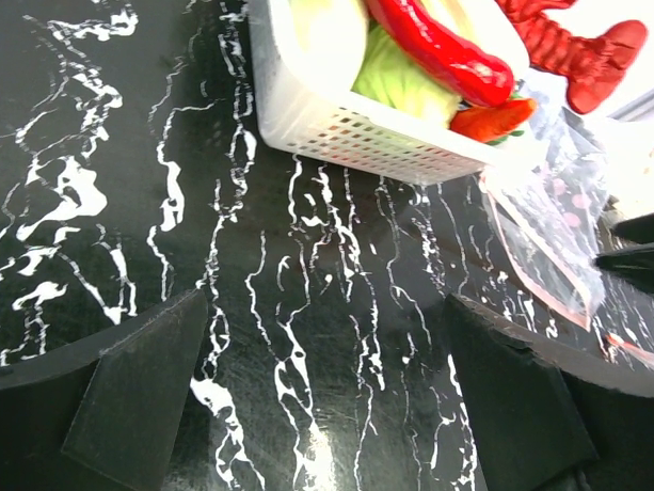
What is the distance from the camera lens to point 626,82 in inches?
31.13

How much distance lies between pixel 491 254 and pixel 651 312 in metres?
0.400

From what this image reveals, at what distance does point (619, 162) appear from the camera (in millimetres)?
766

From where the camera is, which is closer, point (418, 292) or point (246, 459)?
point (246, 459)

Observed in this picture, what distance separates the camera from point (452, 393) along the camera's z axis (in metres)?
0.344

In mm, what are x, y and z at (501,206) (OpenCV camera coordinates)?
(219, -49, 518)

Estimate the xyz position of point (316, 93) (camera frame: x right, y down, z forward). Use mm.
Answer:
(-6, -86, 237)

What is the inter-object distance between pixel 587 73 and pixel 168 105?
0.337 m

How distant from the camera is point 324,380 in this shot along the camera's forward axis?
0.925 ft

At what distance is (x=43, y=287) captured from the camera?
213mm

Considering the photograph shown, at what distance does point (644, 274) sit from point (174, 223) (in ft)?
1.207

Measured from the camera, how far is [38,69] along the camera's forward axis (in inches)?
10.14

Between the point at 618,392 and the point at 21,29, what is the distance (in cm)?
34.9

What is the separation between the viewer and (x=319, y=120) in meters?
0.281

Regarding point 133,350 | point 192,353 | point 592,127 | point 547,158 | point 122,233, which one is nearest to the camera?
point 133,350

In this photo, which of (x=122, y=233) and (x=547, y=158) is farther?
(x=547, y=158)

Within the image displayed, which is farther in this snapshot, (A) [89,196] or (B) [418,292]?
(B) [418,292]

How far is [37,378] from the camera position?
68mm

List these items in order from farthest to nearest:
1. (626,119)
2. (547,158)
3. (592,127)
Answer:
(626,119) → (592,127) → (547,158)

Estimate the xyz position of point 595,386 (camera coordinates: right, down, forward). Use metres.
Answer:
(0.044, 0.023, 0.067)

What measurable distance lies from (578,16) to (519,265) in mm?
446

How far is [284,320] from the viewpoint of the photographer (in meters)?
0.283

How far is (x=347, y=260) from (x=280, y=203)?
0.232 ft
